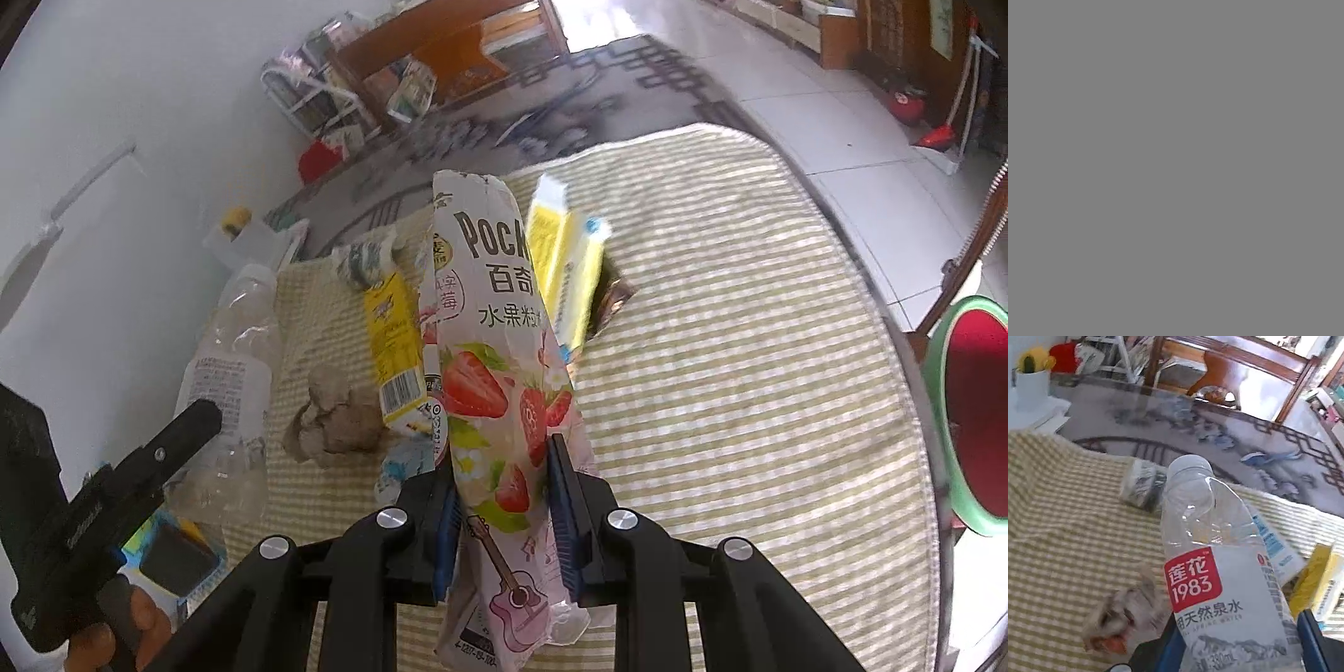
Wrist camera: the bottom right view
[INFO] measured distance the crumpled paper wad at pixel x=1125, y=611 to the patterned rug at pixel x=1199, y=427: 43.1 cm
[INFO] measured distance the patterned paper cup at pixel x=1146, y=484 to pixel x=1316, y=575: 22.0 cm
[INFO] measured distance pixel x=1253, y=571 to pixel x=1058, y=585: 22.2 cm
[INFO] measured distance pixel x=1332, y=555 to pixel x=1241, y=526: 21.2 cm
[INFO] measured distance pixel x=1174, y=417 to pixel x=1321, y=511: 33.7 cm
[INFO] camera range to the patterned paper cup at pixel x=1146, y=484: 33.5 cm
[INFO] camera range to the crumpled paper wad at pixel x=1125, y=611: 20.6 cm
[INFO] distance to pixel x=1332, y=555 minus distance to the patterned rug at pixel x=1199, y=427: -27.7 cm
